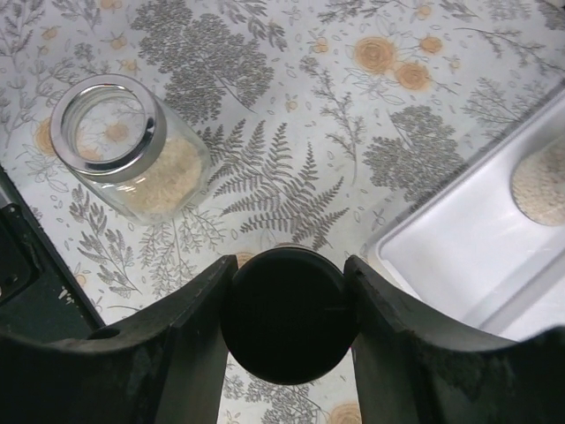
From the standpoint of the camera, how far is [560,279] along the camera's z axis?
0.970ft

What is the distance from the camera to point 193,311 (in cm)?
9.1

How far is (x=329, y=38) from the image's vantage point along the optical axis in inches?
14.34

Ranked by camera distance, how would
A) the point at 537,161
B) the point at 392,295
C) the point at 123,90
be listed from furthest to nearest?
1. the point at 537,161
2. the point at 123,90
3. the point at 392,295

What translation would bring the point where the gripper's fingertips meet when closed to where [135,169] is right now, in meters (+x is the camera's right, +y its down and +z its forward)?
(-0.093, -0.046, 0.088)

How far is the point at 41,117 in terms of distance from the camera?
0.35m

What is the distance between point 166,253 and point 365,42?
267 mm

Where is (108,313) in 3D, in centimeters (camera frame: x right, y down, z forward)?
(-14.3, 8.3, 31.5)

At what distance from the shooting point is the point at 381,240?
0.28 meters

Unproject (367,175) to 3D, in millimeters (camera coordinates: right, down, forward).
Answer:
(75, -32, 334)

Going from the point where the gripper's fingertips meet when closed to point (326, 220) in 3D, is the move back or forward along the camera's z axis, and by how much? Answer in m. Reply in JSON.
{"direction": "forward", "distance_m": 0.178}

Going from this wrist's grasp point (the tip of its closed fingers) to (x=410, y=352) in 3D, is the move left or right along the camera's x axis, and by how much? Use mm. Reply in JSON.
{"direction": "right", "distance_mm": 19}

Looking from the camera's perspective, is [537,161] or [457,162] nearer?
[537,161]

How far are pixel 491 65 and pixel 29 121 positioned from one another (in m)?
0.43

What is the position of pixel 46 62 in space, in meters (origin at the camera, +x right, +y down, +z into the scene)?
(-0.225, -0.143, 0.367)

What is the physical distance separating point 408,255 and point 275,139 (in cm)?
15.3

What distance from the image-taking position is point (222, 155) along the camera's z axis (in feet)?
1.12

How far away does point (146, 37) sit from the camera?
37.0 centimetres

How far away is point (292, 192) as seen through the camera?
333 mm

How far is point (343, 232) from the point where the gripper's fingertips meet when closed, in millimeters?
182

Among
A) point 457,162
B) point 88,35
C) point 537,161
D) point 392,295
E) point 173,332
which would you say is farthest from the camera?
point 88,35

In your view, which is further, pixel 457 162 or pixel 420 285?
pixel 457 162

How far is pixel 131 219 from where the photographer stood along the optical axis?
1.049ft

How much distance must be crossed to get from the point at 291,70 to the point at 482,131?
18.3cm

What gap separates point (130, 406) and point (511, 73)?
410 millimetres

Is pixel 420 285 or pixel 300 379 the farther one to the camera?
pixel 420 285

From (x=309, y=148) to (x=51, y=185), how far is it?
231 mm
